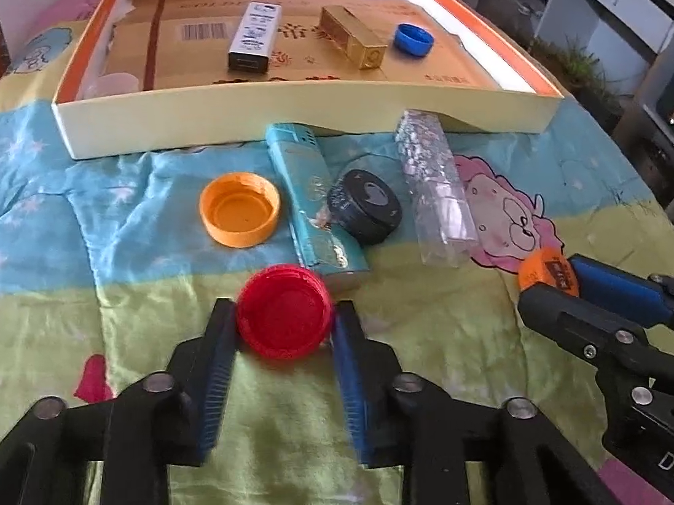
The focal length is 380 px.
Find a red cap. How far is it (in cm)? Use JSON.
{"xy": [286, 302], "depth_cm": 12.4}
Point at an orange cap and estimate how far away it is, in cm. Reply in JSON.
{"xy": [238, 205], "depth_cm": 15.0}
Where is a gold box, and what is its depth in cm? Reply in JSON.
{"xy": [360, 45], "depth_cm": 22.3}
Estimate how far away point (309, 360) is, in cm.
11.9
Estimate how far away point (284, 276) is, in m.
0.123
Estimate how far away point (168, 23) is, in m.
0.243
